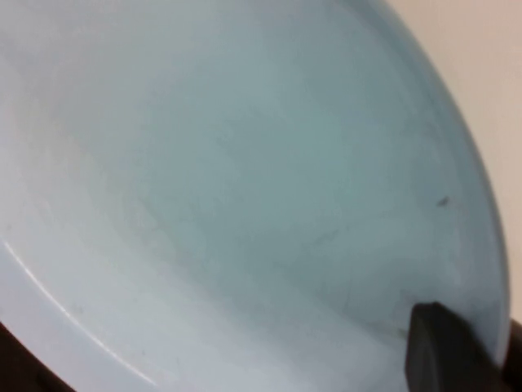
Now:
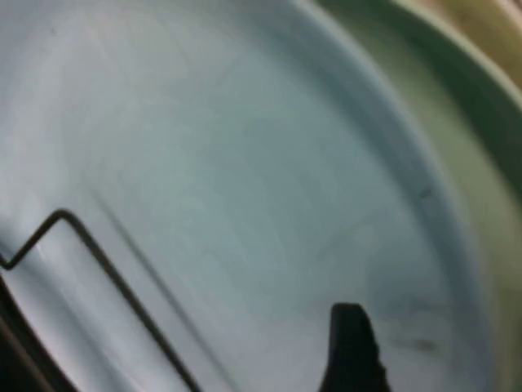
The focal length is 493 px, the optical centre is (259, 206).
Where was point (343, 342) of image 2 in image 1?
on the gripper
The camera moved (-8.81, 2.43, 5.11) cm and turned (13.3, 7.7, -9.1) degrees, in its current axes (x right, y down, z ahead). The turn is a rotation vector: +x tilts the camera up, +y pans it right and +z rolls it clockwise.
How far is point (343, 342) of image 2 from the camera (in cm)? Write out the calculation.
In image 1: it moves with the camera, so can't triangulate
Estimated depth ≈ 9.5 cm
